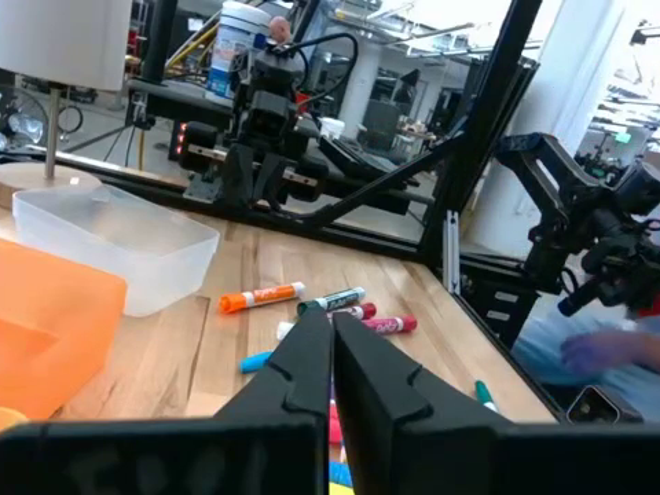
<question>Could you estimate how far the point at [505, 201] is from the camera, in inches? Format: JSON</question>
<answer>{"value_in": 147.9}</answer>
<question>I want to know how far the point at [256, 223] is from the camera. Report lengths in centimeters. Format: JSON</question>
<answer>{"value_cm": 68.7}</answer>
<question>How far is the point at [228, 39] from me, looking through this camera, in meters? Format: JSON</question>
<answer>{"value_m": 0.934}</answer>
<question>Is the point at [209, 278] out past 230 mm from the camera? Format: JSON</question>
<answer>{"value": true}</answer>
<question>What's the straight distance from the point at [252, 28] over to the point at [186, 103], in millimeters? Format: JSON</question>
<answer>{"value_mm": 223}</answer>
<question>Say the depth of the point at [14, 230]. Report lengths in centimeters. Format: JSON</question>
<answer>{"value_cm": 47.2}</answer>
